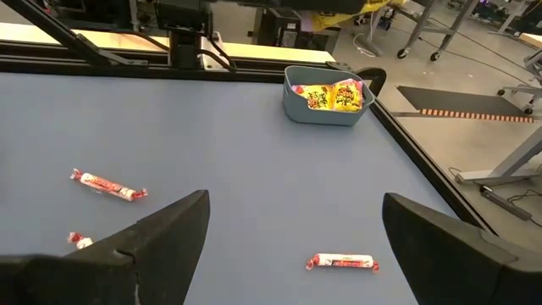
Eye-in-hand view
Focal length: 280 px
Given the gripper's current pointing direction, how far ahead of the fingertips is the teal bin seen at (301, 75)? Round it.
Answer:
The teal bin seen at (301, 75) is 44 cm ahead.
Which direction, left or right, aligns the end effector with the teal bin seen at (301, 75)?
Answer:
Looks like right.
